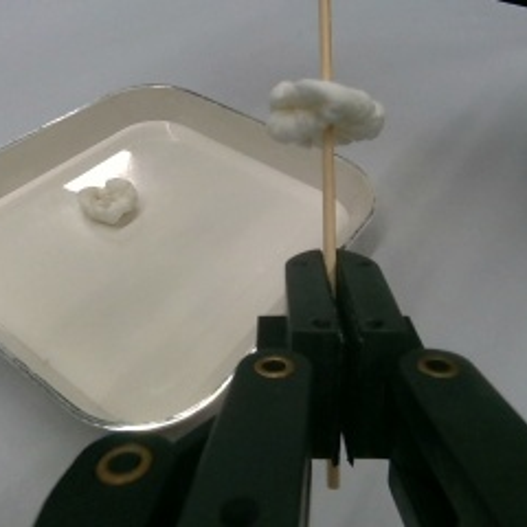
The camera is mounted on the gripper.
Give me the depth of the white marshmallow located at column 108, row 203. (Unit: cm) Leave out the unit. 19.9
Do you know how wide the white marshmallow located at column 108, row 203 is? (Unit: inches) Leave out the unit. 0.8
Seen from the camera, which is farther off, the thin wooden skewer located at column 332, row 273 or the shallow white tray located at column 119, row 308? shallow white tray
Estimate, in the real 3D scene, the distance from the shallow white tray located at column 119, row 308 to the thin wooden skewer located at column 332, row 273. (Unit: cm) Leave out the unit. 10.3
